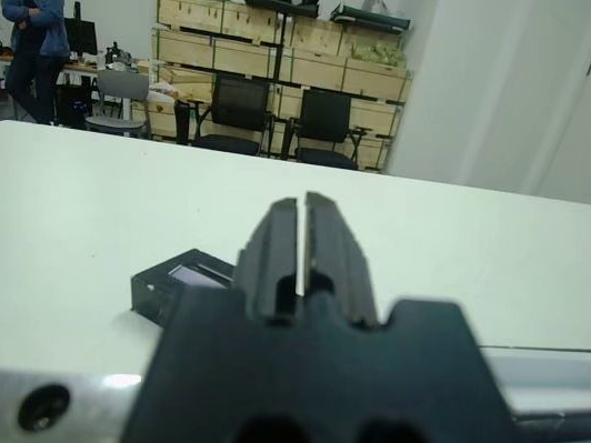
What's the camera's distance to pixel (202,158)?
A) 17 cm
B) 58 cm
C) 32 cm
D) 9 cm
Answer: B
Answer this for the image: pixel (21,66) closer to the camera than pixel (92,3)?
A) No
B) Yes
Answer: B
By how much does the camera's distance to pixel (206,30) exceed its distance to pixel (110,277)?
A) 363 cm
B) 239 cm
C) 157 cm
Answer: B
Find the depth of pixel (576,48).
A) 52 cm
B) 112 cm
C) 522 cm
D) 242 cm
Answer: D
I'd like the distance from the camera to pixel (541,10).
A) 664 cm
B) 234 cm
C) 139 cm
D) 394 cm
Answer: B
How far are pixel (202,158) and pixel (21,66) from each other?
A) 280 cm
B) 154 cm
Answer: A
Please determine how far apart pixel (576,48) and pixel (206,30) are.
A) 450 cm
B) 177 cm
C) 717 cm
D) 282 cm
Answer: D
